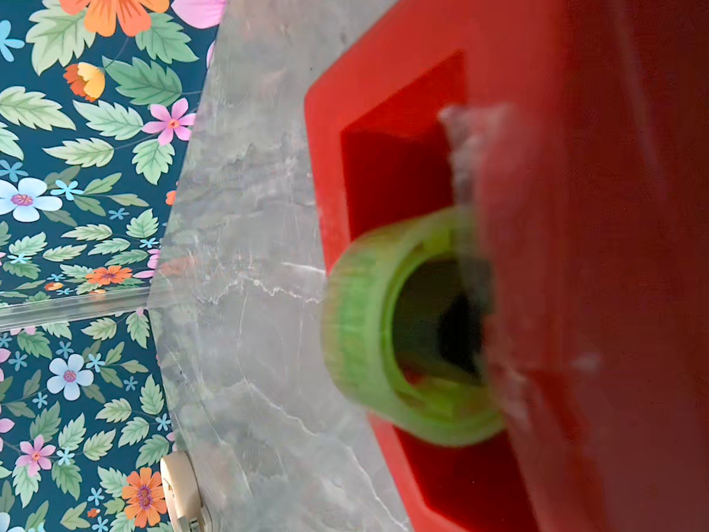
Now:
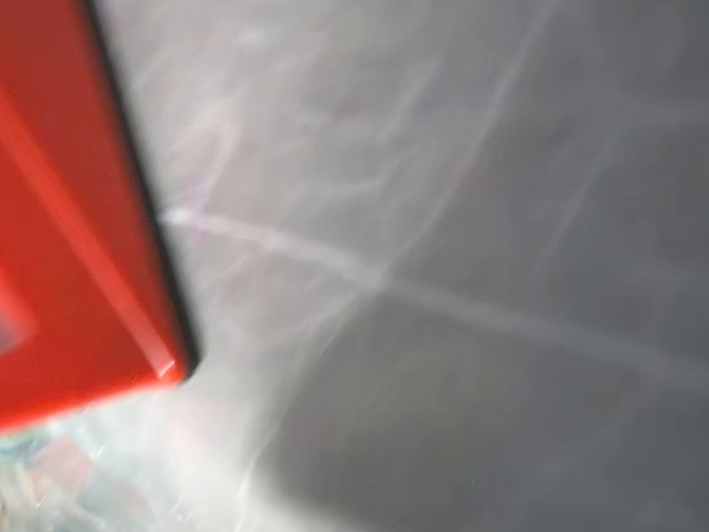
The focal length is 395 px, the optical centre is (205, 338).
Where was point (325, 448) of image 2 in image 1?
out of view
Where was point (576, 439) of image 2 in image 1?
out of view
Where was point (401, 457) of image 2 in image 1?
out of view
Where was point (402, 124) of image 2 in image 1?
out of view
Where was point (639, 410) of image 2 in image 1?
out of view
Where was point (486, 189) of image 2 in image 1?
out of view
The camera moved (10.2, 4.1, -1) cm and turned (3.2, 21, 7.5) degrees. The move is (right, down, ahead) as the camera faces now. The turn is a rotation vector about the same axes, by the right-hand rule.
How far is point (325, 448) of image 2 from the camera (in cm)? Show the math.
In image 1: out of view, so can't triangulate
Depth ≈ 9.2 cm
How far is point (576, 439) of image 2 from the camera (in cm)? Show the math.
In image 1: out of view, so can't triangulate
Depth ≈ 5.7 cm
